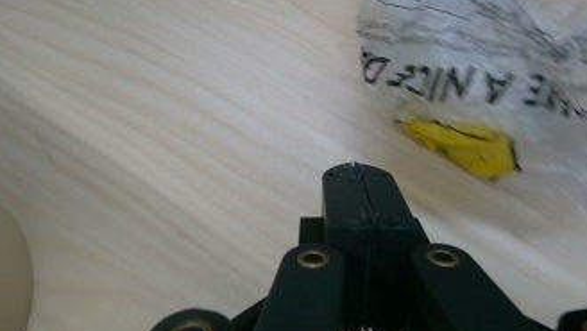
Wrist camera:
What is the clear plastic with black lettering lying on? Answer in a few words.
A pale wood-grain surface

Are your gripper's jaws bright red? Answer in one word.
No

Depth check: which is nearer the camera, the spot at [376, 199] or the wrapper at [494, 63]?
the spot at [376, 199]

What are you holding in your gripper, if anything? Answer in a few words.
Nothing, it's empty

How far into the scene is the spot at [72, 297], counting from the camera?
17.8 centimeters

